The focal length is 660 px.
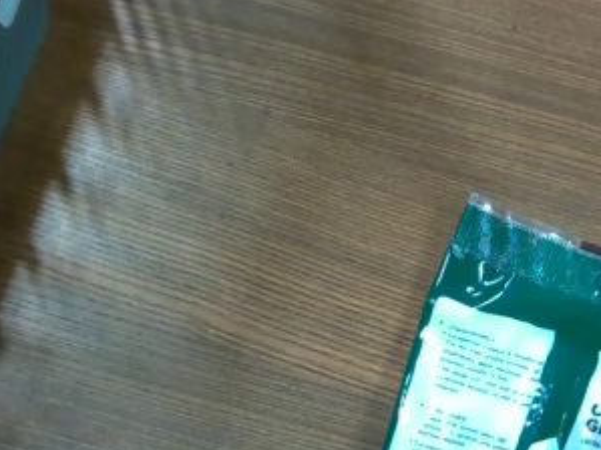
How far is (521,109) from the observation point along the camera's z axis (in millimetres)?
289

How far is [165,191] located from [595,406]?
0.669ft

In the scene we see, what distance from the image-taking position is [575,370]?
0.852ft

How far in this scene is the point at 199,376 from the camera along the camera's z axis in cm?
27.9

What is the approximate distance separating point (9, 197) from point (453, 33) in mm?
208

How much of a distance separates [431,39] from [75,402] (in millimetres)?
221

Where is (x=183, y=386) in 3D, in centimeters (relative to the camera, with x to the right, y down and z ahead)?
(-4.9, 6.9, 27.9)

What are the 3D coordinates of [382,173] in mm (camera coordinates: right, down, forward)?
(37, -22, 287)

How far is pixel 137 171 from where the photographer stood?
0.292 m

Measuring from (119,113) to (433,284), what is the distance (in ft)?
0.509

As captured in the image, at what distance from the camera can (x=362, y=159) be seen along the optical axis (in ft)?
0.946

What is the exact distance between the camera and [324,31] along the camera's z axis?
0.974 ft

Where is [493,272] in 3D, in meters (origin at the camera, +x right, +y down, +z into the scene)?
(0.082, 0.020, 0.273)

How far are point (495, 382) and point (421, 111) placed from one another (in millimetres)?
122

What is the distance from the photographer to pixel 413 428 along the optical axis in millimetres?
259

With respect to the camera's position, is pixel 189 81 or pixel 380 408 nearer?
pixel 380 408

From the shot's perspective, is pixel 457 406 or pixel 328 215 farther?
pixel 328 215

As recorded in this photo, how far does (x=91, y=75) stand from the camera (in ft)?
0.979

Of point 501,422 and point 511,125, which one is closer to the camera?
point 501,422

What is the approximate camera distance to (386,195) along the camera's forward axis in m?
0.286

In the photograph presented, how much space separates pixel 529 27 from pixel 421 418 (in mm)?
180
